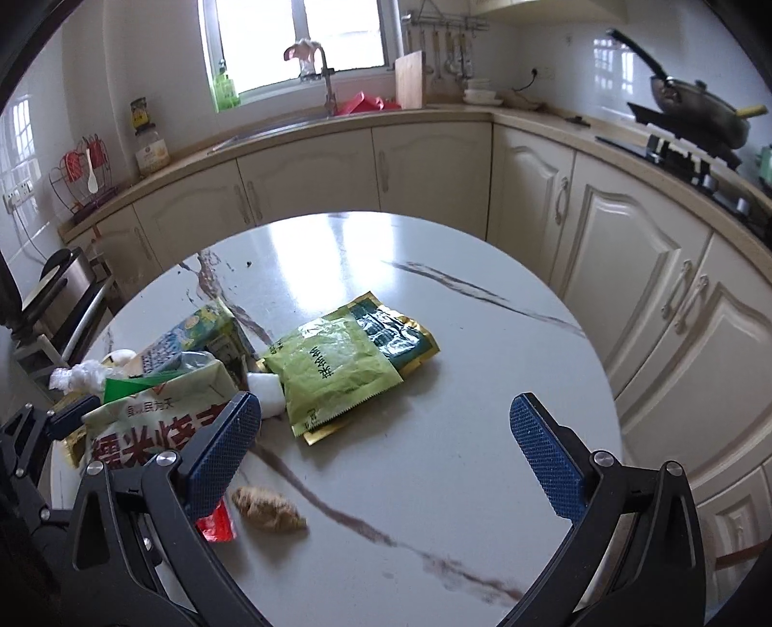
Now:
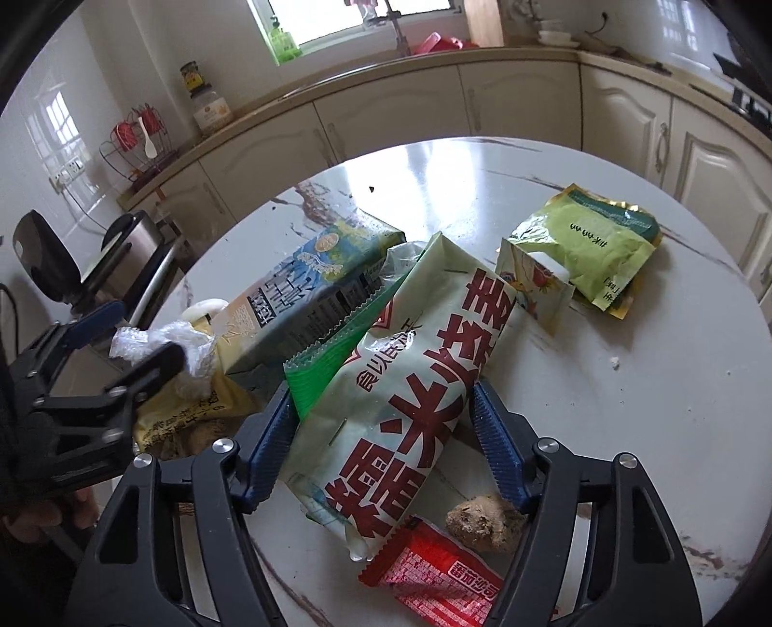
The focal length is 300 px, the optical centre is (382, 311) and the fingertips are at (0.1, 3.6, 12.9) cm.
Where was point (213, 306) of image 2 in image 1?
[125, 354]
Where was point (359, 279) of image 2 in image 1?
[203, 349]
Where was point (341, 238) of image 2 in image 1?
[200, 319]
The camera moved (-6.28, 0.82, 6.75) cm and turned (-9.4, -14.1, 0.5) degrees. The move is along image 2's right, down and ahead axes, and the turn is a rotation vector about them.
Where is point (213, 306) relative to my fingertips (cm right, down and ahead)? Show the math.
In image 1: (125, 354)
Lens distortion: too large to triangulate
Estimated depth: about 18.4 cm
Right of the camera: about -11.8 cm
Down from the camera: about -0.4 cm
From the fingertips = (right, down, depth) - fingertips = (-11.8, -0.4, 18.4) - (0.1, 3.6, 12.9) = (-11.9, -4.0, 5.5) cm
Would the fingertips close on that exact spot? no
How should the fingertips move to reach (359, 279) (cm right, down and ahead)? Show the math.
In image 1: (203, 349)
Lens distortion: too large to triangulate
Estimated depth: about 14.1 cm
Right of the camera = (x - centre x) * depth / focal length = (359 - 382) * 14.1 / 300 = -1.1 cm
Down from the camera = (y - centre y) * depth / focal length = (279 - 311) * 14.1 / 300 = -1.5 cm
From the fingertips = (right, down, depth) - fingertips = (-1.1, -1.5, 14.1) - (0.1, 3.6, 12.9) = (-1.2, -5.1, 1.2) cm
Would the fingertips close on that exact spot? no
